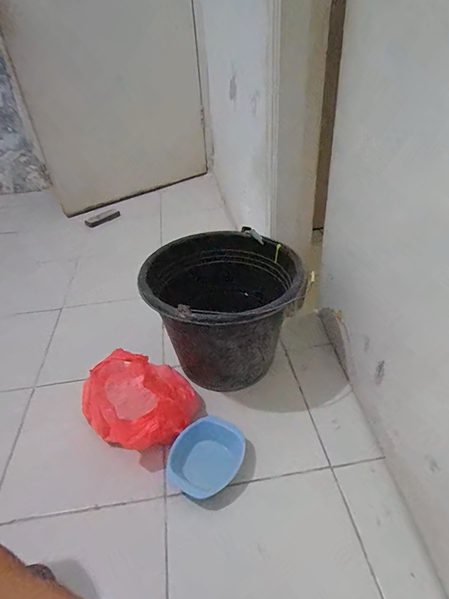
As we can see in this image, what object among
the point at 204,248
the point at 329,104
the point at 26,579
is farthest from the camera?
the point at 204,248

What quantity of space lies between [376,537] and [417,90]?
0.718 m

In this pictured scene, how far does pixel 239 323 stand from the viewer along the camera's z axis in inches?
25.09

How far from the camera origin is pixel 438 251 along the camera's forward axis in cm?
71.1

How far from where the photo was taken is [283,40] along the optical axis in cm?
64.0

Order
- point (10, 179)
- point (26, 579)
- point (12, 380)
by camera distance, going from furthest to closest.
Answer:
1. point (10, 179)
2. point (12, 380)
3. point (26, 579)

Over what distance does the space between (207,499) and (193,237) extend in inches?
20.58

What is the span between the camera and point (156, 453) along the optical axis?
68.5 cm

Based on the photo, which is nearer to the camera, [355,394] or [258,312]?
[258,312]

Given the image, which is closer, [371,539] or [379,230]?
[371,539]

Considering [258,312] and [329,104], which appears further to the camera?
[329,104]

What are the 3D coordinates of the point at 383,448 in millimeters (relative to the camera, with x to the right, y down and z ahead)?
(296, 278, 674)

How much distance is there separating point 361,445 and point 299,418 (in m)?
0.124

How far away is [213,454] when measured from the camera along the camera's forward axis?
657 millimetres

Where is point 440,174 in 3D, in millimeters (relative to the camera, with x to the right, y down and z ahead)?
(391, -227, 654)

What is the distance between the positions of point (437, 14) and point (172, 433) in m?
0.776

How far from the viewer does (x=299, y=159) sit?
787mm

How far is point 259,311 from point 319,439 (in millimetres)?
284

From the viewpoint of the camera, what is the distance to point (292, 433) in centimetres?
71.9

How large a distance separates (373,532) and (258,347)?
13.85 inches

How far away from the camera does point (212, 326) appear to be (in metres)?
0.630

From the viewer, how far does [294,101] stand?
69.8cm

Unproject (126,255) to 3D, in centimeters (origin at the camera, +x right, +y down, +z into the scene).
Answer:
(-45.7, -20.4, 169.4)
